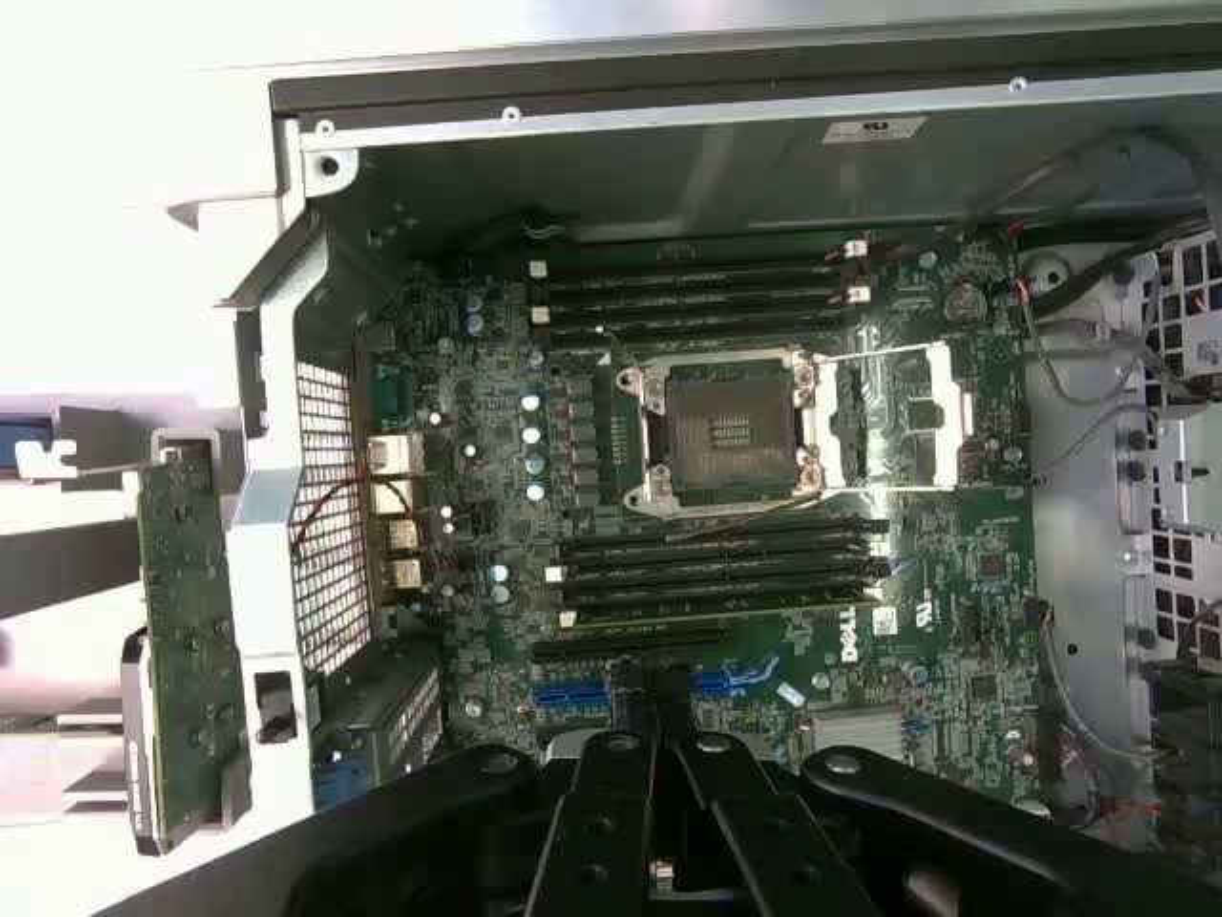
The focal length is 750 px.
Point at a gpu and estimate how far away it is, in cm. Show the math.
Location: (189, 640)
Edge pixels: (191, 446), (191, 831)
Apparent size = 831 - 446 = 385 px
Real size: about 16.1 cm
Depth = focal length * real size / apparent size = 750 * 16.1 / 385 = 31.4 cm
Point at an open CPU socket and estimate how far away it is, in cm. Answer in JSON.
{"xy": [724, 432], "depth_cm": 34.9}
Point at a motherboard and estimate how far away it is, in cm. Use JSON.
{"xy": [480, 476], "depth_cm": 35.0}
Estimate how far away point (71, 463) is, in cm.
24.3
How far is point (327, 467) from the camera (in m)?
0.277
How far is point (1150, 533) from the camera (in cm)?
36.3
